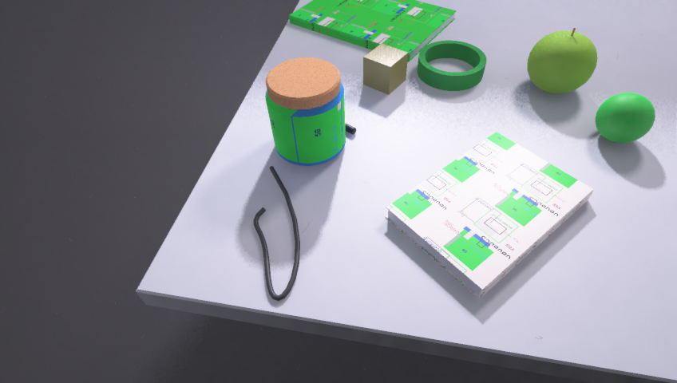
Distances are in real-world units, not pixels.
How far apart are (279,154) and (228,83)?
1.338 meters

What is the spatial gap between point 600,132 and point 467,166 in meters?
0.173

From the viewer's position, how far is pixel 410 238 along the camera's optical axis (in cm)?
41.3

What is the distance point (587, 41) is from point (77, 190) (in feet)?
4.671

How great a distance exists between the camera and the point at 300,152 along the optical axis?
18.25 inches

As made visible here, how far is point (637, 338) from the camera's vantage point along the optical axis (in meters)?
0.340

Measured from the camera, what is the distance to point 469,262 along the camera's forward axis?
37.4cm

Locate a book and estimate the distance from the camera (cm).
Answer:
[376,22], 68.1 cm

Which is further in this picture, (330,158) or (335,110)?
(330,158)

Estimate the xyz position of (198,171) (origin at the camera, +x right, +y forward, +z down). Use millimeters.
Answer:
(-462, 1379, -67)

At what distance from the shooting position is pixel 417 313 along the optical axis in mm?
362

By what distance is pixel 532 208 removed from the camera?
1.353 ft

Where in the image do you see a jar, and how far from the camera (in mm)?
[306, 110], 426 mm

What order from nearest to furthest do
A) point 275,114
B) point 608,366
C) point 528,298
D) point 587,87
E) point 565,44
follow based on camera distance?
point 608,366 < point 528,298 < point 275,114 < point 565,44 < point 587,87

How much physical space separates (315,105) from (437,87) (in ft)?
0.749

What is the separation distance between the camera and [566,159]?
47.8 centimetres

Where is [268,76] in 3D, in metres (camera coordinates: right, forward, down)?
(-0.074, 0.443, -0.122)

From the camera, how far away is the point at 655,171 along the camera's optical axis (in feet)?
1.513

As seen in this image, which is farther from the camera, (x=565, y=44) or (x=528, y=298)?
(x=565, y=44)
